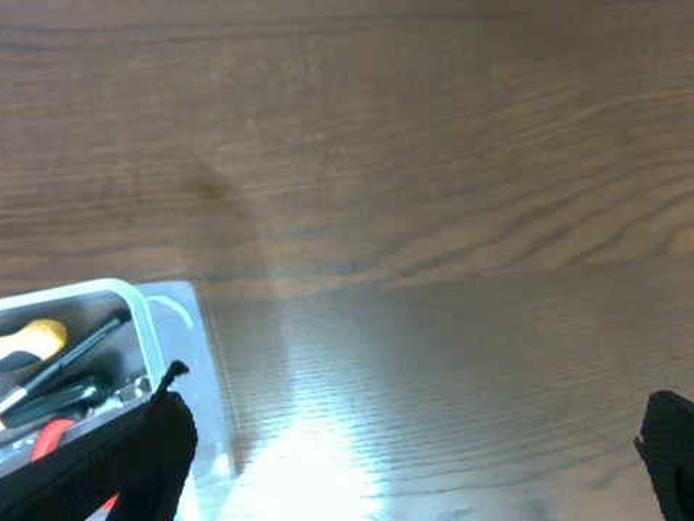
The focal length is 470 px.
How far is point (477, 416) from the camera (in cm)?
36.1
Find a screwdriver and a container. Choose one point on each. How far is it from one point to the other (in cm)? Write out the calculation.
Screwdriver: pixel (7, 353), depth ≈ 31.4 cm
Container: pixel (165, 339), depth ≈ 35.0 cm
Difference across the image ≈ 8.9 cm
Depth difference = 35.0 - 31.4 = 3.6 cm
Straight-line distance = √(difference across the image² + depth difference²) = √(8.9² + 3.6²) = 9.6 cm
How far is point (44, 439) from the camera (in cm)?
33.3
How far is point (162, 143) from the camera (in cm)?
34.3
